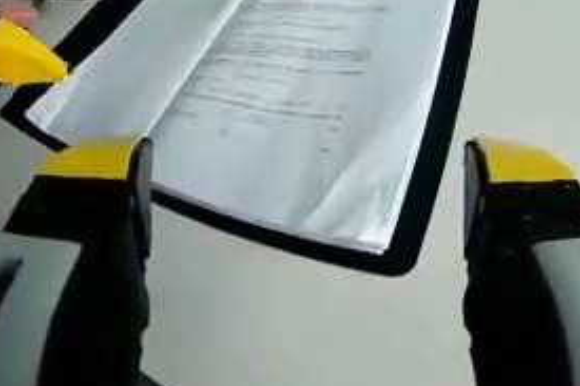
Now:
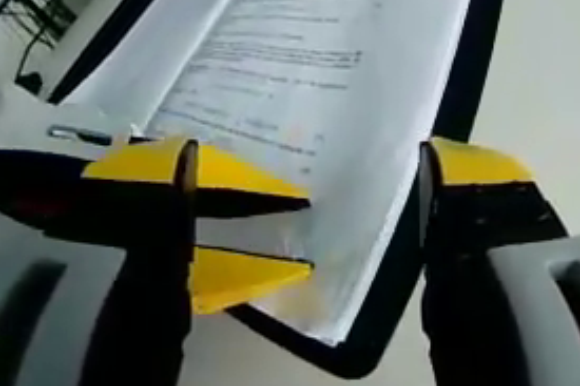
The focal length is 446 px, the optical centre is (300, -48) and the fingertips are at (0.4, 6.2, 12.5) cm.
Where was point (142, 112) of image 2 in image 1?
[162, 96]
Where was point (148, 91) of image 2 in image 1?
[163, 79]
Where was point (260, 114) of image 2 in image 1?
[289, 97]
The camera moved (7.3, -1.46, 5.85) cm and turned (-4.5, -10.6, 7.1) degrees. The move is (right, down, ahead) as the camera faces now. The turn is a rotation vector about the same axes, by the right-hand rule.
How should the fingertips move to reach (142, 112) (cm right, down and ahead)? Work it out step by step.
In image 1: (162, 96)
Lens distortion: noticeable, but triangulation still works here
With the camera's turn undone = (162, 96) rotated by (4.5, 10.6, -7.1) degrees = (266, 64)
Shift in x = 266 − 142 = 124 px
Pixels from centre = 266 − 300 = -34 px
Depth = (focal length × move right − pixels from centre × move ahead) ÷ shift = (446 × 7.3 − (-34) × 5.85) ÷ 124 = (3255.8 − (-198.9)) ÷ 124 = 3454.7 ÷ 124 = 27.9 cm
Right of the camera ≈ -10.9 cm
Down from the camera ≈ 11.0 cm
Offset = (right, down, depth) − fingertips = (-10.9, 11.0, 27.9) − (0.4, 6.2, 12.5) = (-11.3, 4.8, 15.4) cm
Between the fingers? no
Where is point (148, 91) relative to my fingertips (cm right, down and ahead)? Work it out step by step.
In image 1: (163, 79)
Lens distortion: noticeable, but triangulation still works here
With the camera's turn undone = (163, 79) rotated by (4.5, 10.6, -7.1) degrees = (264, 48)
Shift in x = 264 − 148 = 116 px
Pixels from centre = 264 − 300 = -36 px
Depth = (focal length × move right − pixels from centre × move ahead) ÷ shift = (446 × 7.3 − (-36) × 5.85) ÷ 116 = (3255.8 − (-210.6)) ÷ 116 = 3466.4 ÷ 116 = 29.9 cm
Right of the camera ≈ -11.0 cm
Down from the camera ≈ 10.1 cm
Offset = (right, down, depth) − fingertips = (-11.0, 10.1, 29.9) − (0.4, 6.2, 12.5) = (-11.4, 3.9, 17.4) cm
Between the fingers? no
